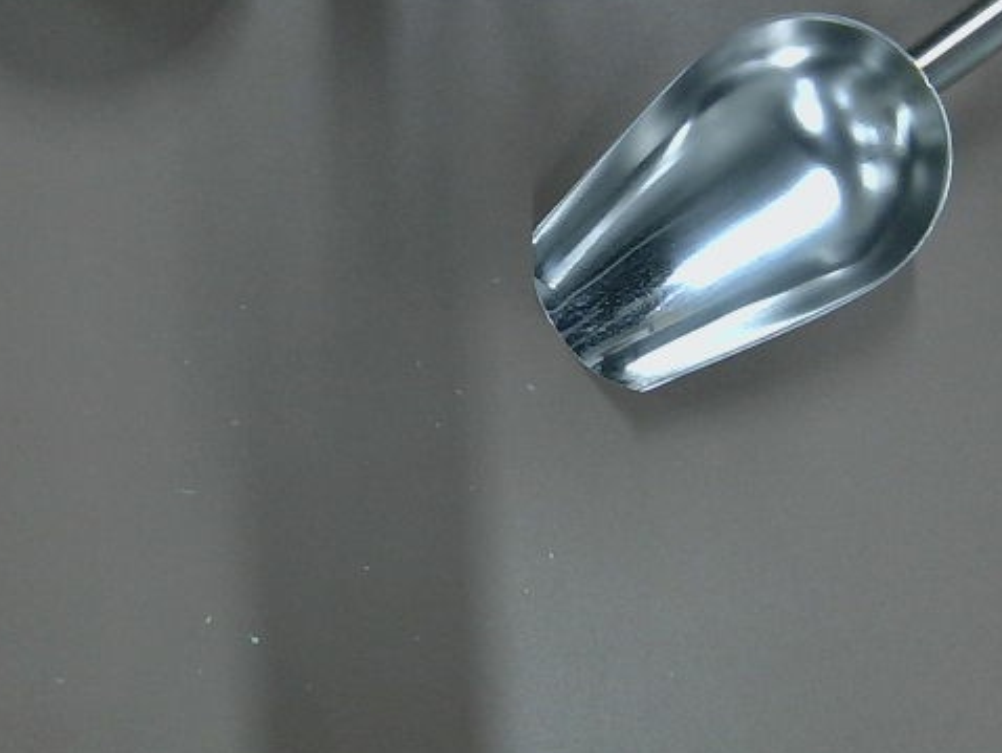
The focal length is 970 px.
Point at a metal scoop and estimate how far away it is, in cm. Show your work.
Pixel: (780, 181)
Edges: (801, 15), (940, 209)
Size in pixels = √((940 - 801)² + (209 - 15)²) = 239 px
Real size ≈ 7.7 cm
Distance = focal length · real size / size in pixels = 970 · 7.7 / 239 = 31.3 cm
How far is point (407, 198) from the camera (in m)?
0.369
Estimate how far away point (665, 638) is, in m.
0.355
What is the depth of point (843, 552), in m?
0.351
